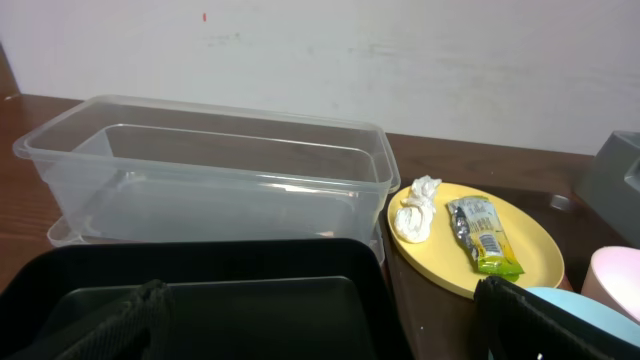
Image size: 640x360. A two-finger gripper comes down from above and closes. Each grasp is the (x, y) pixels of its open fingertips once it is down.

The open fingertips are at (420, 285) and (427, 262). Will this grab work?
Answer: Yes

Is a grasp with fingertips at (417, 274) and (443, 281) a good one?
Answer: No

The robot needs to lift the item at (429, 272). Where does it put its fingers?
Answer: [[417, 284], [424, 260]]

